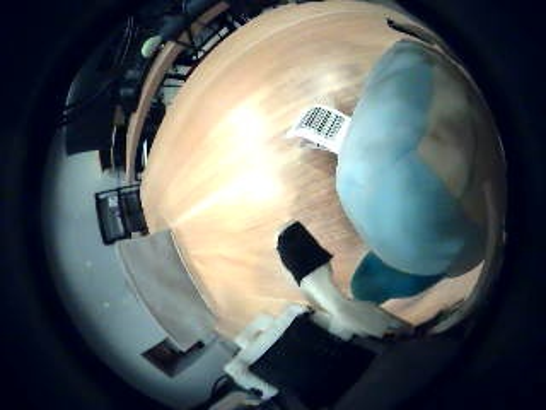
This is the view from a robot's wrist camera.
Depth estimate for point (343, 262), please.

approx. 10.0 cm

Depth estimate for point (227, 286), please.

approx. 20.5 cm

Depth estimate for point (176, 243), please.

approx. 28.7 cm

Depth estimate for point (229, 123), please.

approx. 13.0 cm

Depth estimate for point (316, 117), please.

approx. 6.0 cm

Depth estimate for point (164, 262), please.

approx. 24.0 cm

